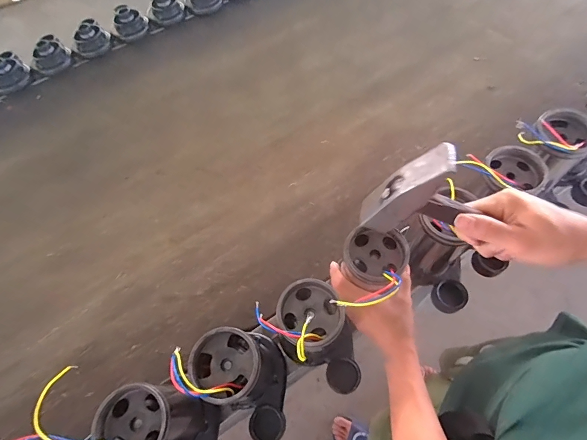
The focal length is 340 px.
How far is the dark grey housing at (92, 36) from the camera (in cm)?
105.1
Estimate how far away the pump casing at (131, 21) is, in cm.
107.4
